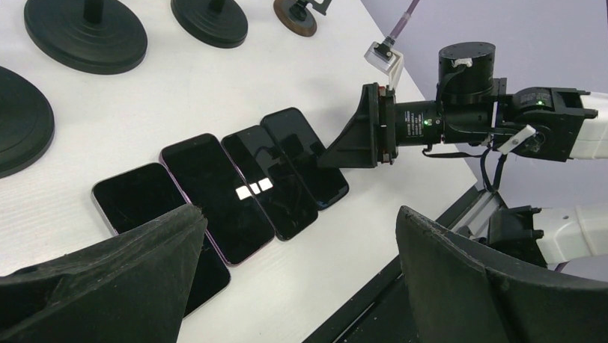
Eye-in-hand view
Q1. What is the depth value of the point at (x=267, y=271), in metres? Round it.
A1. 0.36 m

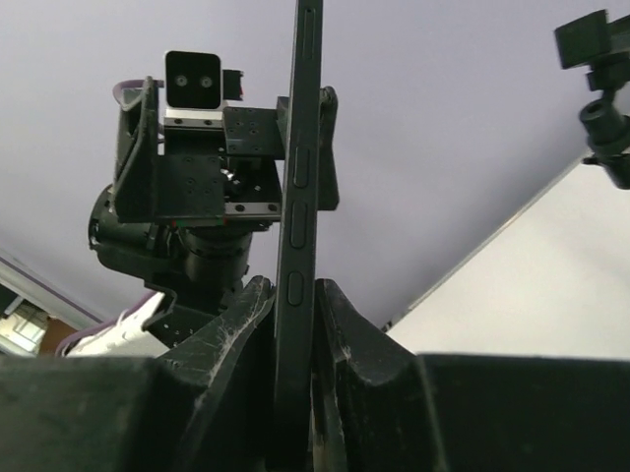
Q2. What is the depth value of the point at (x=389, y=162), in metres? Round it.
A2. 0.67 m

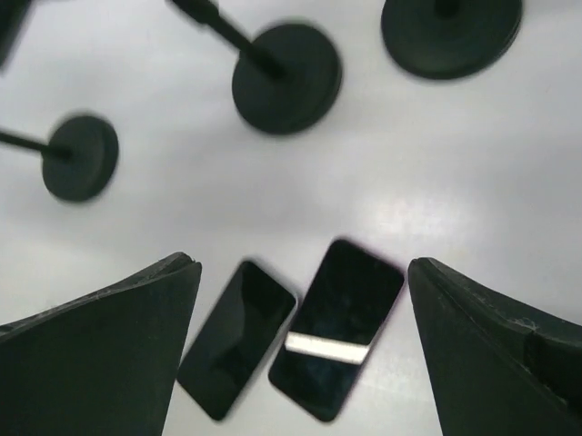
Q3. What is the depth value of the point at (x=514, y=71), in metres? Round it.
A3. 0.30 m

